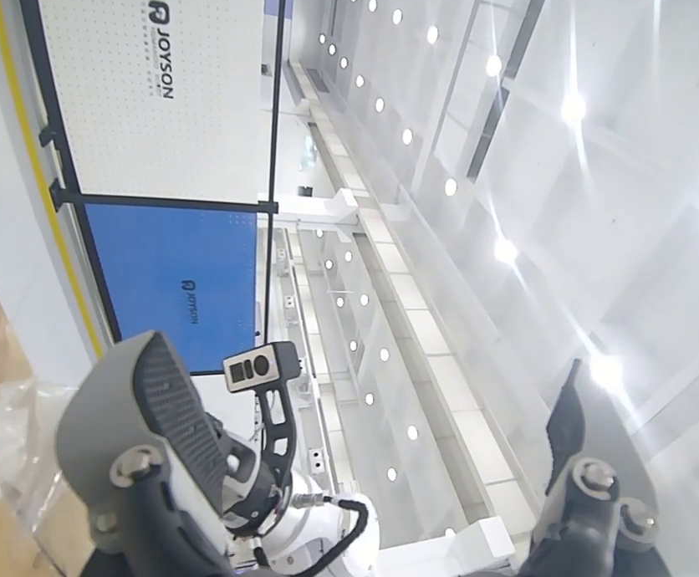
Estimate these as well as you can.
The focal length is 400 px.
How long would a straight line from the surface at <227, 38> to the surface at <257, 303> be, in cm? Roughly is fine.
Approx. 162 cm.
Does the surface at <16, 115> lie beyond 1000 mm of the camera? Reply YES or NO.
YES.
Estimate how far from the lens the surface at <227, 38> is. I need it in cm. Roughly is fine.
Approx. 197 cm.
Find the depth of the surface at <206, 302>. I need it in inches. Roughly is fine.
Approx. 112 in.
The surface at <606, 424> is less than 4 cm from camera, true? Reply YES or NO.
NO.
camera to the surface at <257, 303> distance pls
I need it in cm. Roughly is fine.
Approx. 300 cm.
